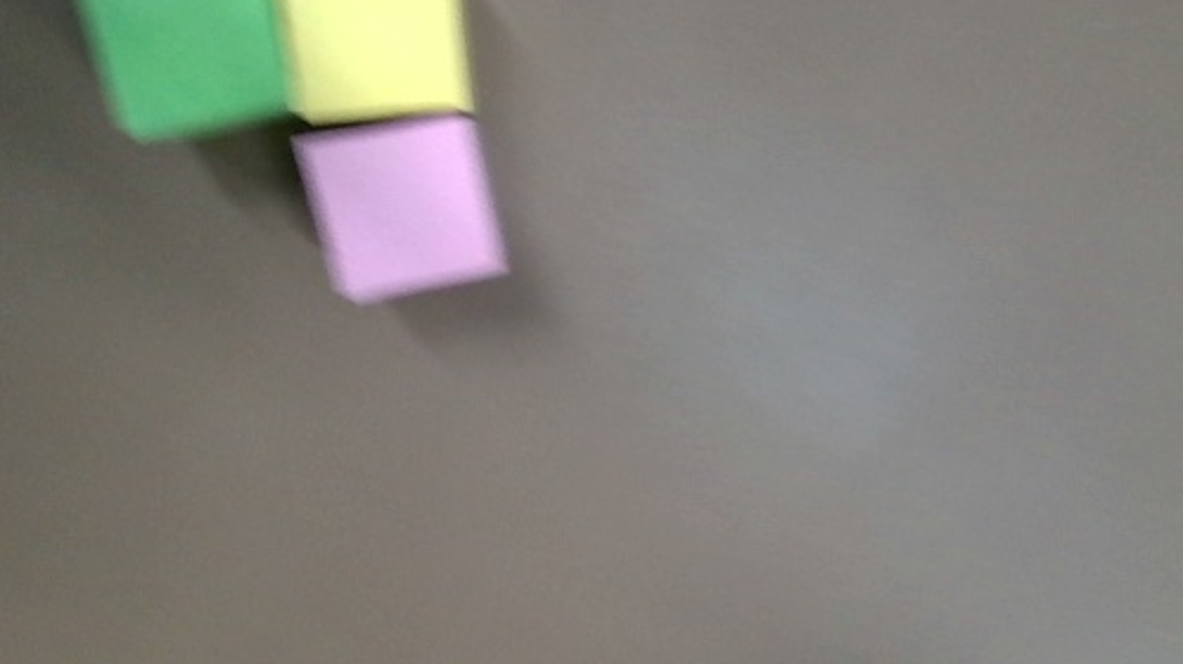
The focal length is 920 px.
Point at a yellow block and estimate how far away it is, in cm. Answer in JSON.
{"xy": [371, 8], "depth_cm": 32.8}
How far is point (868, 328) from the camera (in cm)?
45.4
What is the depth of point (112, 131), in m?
0.371
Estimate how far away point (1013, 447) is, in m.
0.488
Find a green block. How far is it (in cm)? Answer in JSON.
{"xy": [176, 3], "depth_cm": 31.5}
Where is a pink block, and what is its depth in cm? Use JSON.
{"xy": [397, 190], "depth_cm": 34.2}
